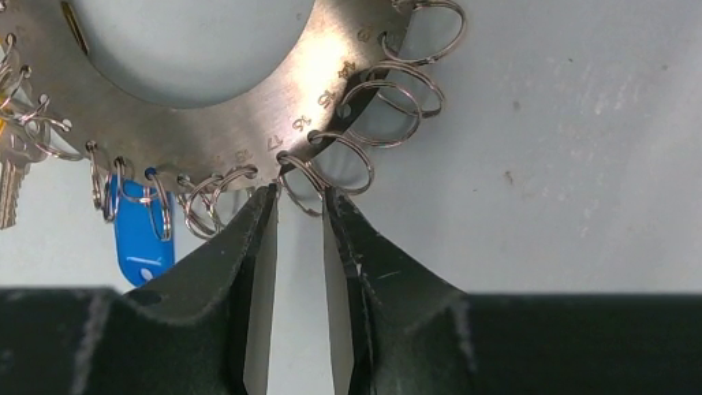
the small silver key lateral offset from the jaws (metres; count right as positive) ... -0.11
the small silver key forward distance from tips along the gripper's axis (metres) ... 0.04
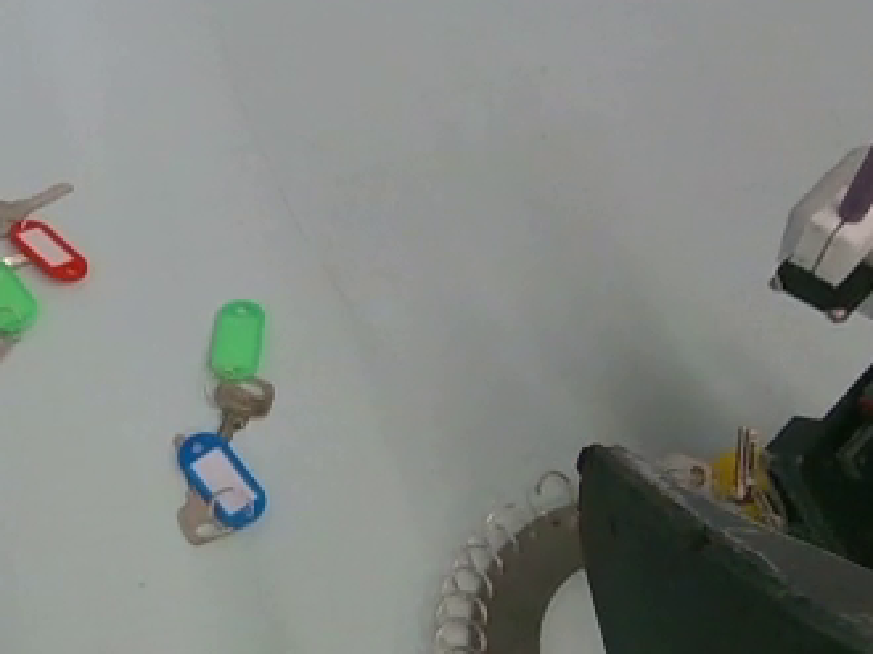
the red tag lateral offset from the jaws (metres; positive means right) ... -0.12
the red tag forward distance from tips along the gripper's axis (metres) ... 0.28
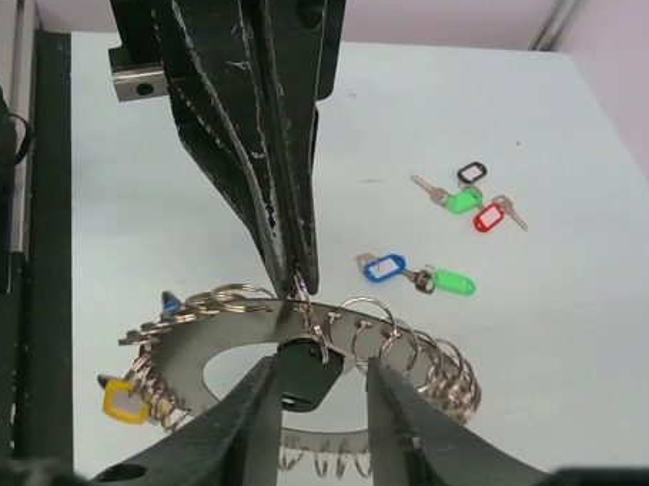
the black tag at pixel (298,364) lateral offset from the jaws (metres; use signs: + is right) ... -0.01
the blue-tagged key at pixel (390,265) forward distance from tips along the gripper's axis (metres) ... 0.31
